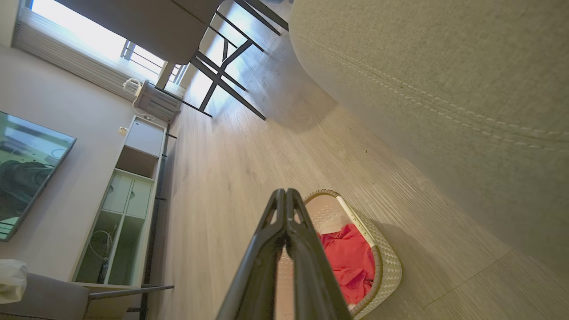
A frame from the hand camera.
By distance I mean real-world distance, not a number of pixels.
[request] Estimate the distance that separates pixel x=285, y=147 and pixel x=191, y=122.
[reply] 191.8 centimetres or so.
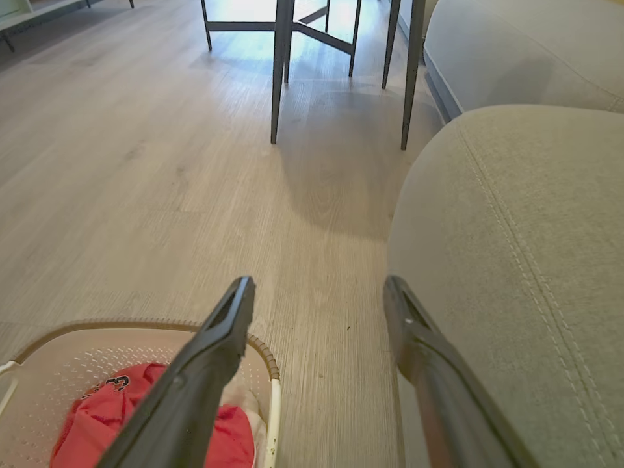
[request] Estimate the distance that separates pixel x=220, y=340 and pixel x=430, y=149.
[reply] 36.3 centimetres or so.
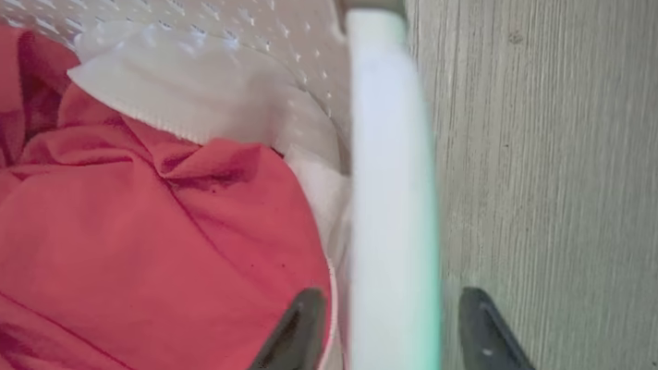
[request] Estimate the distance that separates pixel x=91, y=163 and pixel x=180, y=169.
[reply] 3.3 centimetres or so.
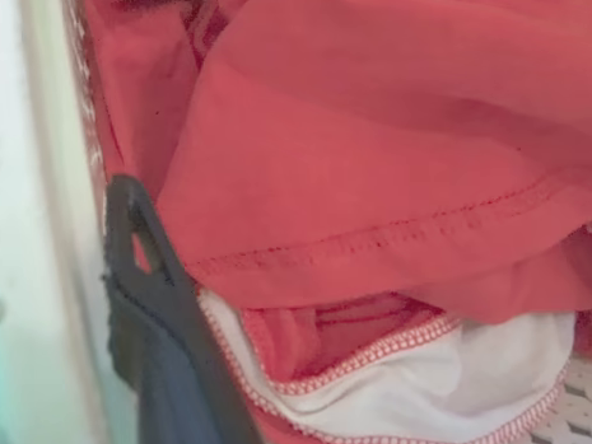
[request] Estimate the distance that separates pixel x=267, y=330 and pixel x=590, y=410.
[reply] 10.1 centimetres or so.
